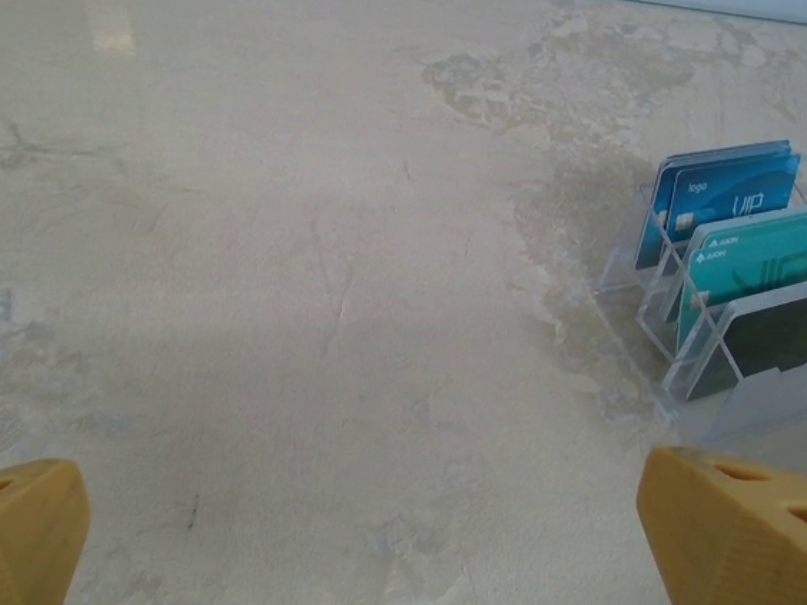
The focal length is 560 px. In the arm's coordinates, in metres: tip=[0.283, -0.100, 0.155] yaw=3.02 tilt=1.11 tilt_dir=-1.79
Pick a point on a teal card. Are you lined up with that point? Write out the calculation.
Teal card: pixel (760, 256)
Where the gripper would land if lowered vertically: (285, 593)
Gap right in the picture ≈ 0.217 m
Gap up in the picture ≈ 0.142 m
Picture right, in the arm's axes = (cos(yaw), sin(yaw)) = (cos(3.02), sin(3.02)) = (-0.993, 0.121)
Picture up, in the arm's axes = (-sin(yaw), cos(yaw)) = (-0.121, -0.993)
Move = gap right · picture right + gap up · picture up = 0.217 · (-0.993, 0.121) + 0.142 · (-0.121, -0.993) = (-0.233, -0.115) m
New position = tip + move = (0.283, -0.100) + (-0.233, -0.115) = (0.050, -0.215) m
Length of the move = √((-0.233)² + (-0.115)²) = 0.260 m
Lined up (within 0.02 m)? 0.260 ≥ 0.02, so no
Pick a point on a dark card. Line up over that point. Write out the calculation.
Dark card: pixel (774, 335)
Where the gripper would land if lowered vertically: (285, 593)
Gap right in the picture ≈ 0.221 m
Gap up in the picture ≈ 0.108 m
Picture right, in the arm's axes = (cos(yaw), sin(yaw)) = (cos(3.02), sin(3.02)) = (-0.993, 0.121)
Picture up, in the arm's axes = (-sin(yaw), cos(yaw)) = (-0.121, -0.993)
Move = gap right · picture right + gap up · picture up = 0.221 · (-0.993, 0.121) + 0.108 · (-0.121, -0.993) = (-0.233, -0.081) m
New position = tip + move = (0.283, -0.100) + (-0.233, -0.081) = (0.050, -0.181) m
Length of the move = √((-0.233)² + (-0.081)²) = 0.247 m
Lined up before moving (within 0.02 m)? 0.247 ≥ 0.02, so no
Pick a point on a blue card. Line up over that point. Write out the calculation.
Blue card: pixel (721, 200)
Where the gripper would land if lowered vertically: (285, 593)
Gap right in the picture ≈ 0.201 m
Gap up in the picture ≈ 0.170 m
Picture right, in the arm's axes = (cos(yaw), sin(yaw)) = (cos(3.02), sin(3.02)) = (-0.993, 0.121)
Picture up, in the arm's axes = (-sin(yaw), cos(yaw)) = (-0.121, -0.993)
Move = gap right · picture right + gap up · picture up = 0.201 · (-0.993, 0.121) + 0.170 · (-0.121, -0.993) = (-0.220, -0.144) m
New position = tip + move = (0.283, -0.100) + (-0.220, -0.144) = (0.063, -0.244) m
Length of the move = √((-0.220)² + (-0.144)²) = 0.263 m
Lined up before moving (within 0.02 m)? 0.263 ≥ 0.02, so no
